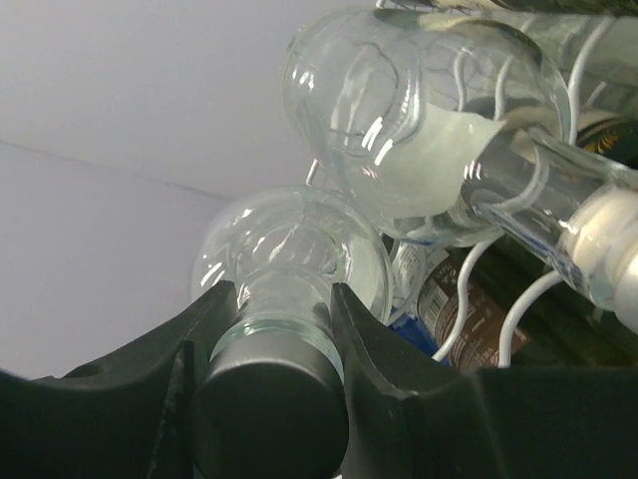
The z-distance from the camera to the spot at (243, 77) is 48 cm.
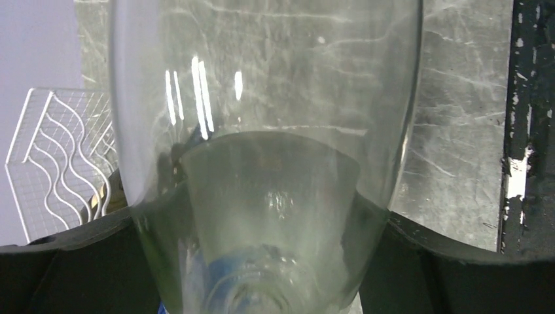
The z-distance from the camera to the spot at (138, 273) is 10 cm.
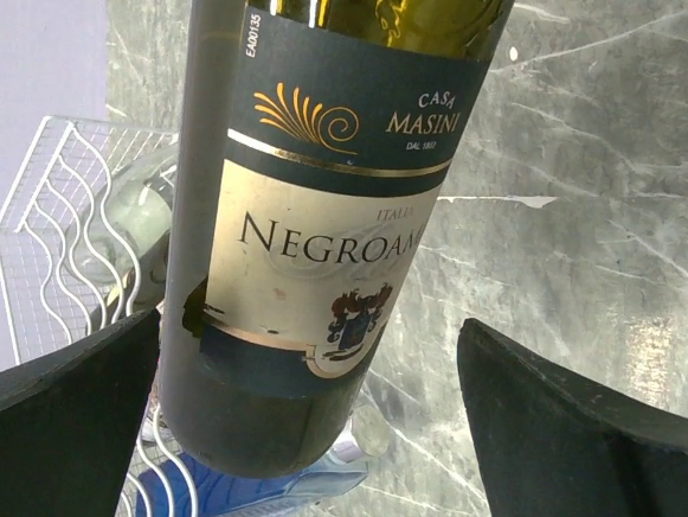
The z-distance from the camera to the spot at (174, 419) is 16 cm.
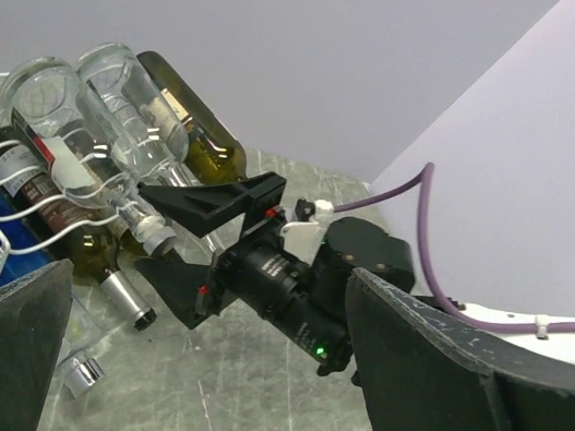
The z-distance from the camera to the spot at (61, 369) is 42 cm.
